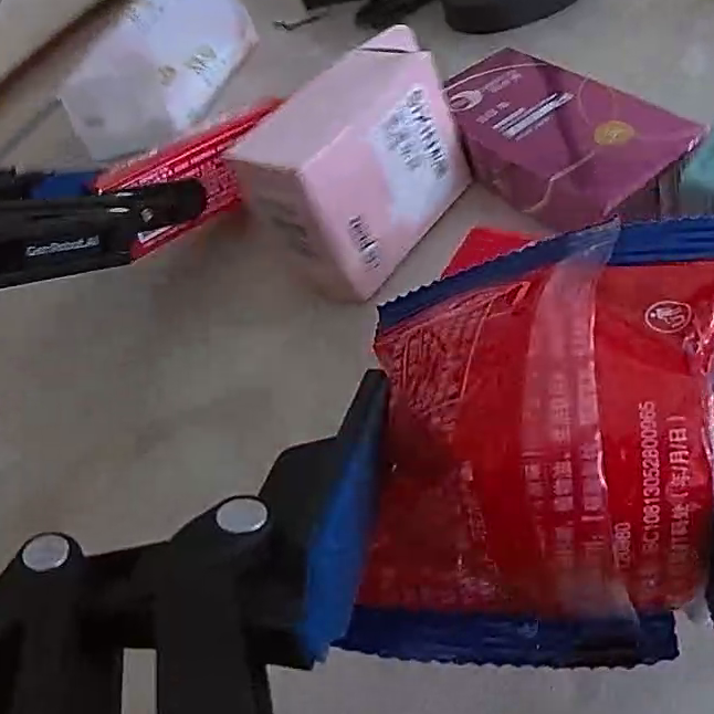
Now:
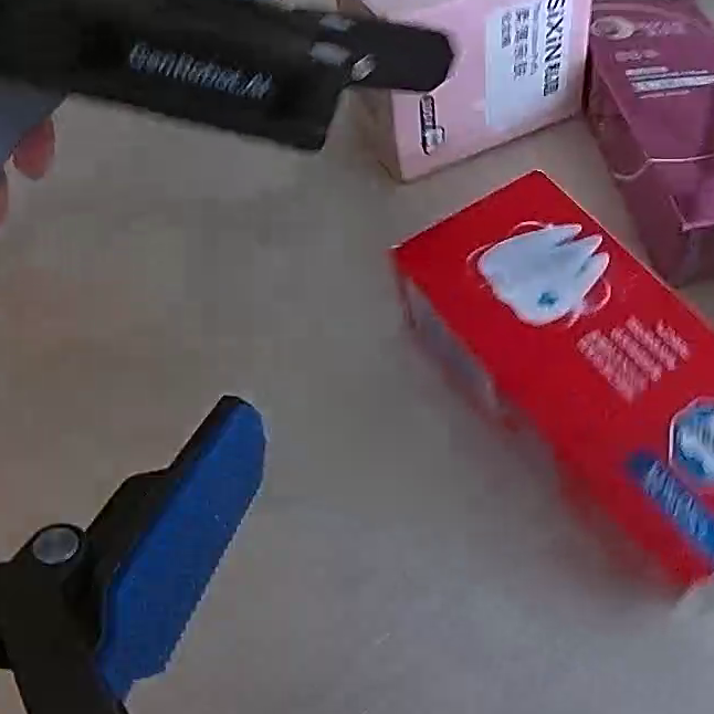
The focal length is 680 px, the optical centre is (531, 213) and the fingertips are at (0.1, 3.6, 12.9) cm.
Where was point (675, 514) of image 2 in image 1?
out of view
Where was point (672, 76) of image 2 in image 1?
[530, 113]
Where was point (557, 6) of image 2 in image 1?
[417, 101]
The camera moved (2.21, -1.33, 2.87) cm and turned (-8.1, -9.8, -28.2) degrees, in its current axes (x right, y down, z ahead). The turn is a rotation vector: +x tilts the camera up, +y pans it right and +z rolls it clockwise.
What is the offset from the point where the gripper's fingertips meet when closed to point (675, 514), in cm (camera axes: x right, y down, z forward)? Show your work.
In image 1: out of view, so can't triangulate
Estimated depth ≈ 11.2 cm
Right of the camera ≈ 2.6 cm
Down from the camera ≈ 5.4 cm
From the fingertips = (right, down, depth) - fingertips = (2.6, 5.4, 11.2) - (0.1, 3.6, 12.9) = (2.5, 1.8, -1.7) cm
Would closing now pinch that exact spot? maybe
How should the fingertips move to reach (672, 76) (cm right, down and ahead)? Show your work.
In image 1: (530, 113)
Lens distortion: too large to triangulate
Estimated depth ≈ 22.4 cm
Right of the camera ≈ 4.8 cm
Down from the camera ≈ -4.7 cm
From the fingertips = (right, down, depth) - fingertips = (4.8, -4.7, 22.4) - (0.1, 3.6, 12.9) = (4.7, -8.3, 9.5) cm
Would closing now pinch that exact spot? no
